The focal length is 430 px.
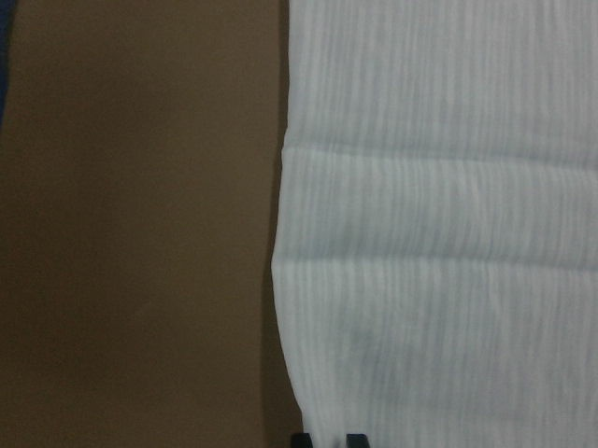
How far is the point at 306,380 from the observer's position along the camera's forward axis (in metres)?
0.16

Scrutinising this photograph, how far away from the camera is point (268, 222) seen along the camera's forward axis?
167mm

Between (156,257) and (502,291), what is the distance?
0.437 feet

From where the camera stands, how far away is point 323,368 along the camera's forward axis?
0.533 ft

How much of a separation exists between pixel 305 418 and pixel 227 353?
37 millimetres

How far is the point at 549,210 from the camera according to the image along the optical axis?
17.4cm

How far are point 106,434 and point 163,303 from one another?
50 millimetres

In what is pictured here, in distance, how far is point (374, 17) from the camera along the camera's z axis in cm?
17.9

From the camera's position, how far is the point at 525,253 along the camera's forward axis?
6.77 inches

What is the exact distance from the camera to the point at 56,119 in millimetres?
166

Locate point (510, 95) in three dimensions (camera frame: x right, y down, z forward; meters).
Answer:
(0.087, -0.054, 0.179)

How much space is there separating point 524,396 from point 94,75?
208mm

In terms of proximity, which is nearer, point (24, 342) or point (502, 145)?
point (24, 342)

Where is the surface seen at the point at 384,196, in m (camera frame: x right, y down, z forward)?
(0.033, -0.012, 0.168)

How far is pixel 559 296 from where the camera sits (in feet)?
0.56

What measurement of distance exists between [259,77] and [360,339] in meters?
0.11

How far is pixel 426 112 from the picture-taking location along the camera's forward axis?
0.577ft

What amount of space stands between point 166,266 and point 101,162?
47 mm

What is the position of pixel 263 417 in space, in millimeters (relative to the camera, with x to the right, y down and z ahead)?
(-13, 70, 160)
